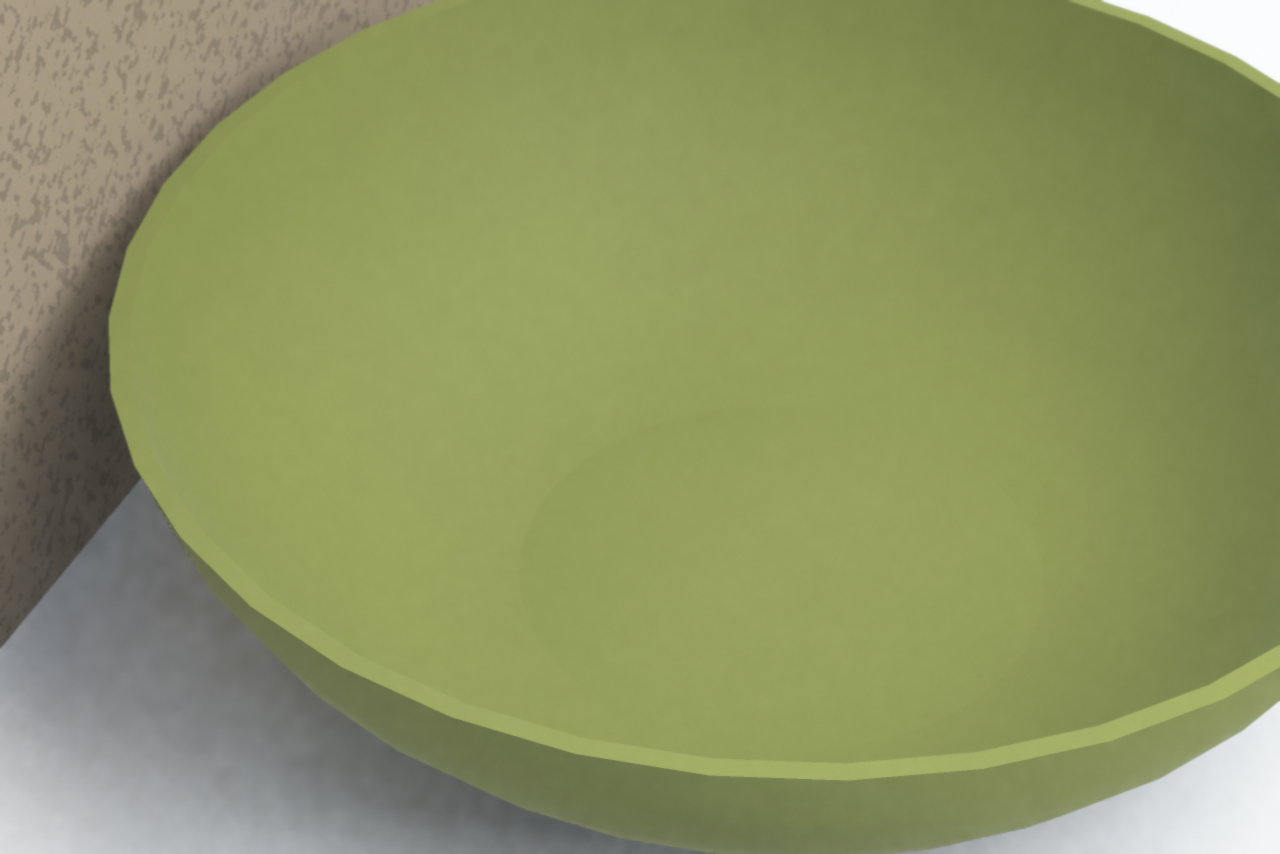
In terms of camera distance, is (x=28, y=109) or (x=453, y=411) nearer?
(x=28, y=109)

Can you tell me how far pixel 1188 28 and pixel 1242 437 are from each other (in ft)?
0.47

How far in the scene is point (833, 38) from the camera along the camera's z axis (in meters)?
0.60

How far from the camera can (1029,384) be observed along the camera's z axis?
58.7cm

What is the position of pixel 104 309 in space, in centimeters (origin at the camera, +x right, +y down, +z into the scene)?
(-8.0, -1.8, 55.4)

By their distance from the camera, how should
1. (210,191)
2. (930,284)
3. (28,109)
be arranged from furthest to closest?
1. (930,284)
2. (210,191)
3. (28,109)

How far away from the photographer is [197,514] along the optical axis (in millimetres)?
514

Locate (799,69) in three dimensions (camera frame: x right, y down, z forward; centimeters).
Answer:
(2.6, -5.8, 60.5)

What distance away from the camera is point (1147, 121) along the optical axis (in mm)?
587

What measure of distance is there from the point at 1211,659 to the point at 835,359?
9.6 centimetres

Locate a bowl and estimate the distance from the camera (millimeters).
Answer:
[738, 404], 589 millimeters

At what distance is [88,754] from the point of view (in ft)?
1.75

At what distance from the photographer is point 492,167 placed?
23.45 inches

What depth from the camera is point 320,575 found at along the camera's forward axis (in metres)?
0.54

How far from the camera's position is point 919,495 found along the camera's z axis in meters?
0.57

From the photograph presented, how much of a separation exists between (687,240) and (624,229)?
0.01 m

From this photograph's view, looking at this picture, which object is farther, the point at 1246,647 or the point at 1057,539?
the point at 1057,539

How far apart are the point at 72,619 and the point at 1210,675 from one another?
16.8cm
